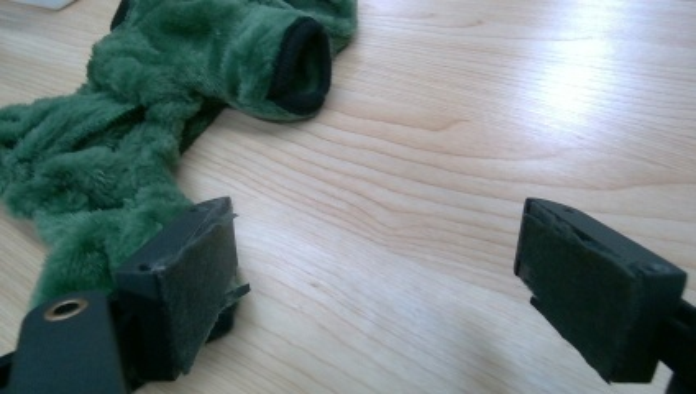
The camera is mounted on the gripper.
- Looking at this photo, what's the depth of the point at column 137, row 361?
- 6.4 cm
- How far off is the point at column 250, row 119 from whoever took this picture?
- 20.5 cm
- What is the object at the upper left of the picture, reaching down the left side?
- It is a fuzzy green piece of fabric with dark trim, which looks like a small garment.
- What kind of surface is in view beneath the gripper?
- It is a light wood-grain surface, like a tabletop.
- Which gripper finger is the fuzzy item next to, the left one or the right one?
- The left one
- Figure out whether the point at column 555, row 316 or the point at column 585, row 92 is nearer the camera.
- the point at column 555, row 316
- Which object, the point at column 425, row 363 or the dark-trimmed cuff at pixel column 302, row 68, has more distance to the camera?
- the dark-trimmed cuff at pixel column 302, row 68
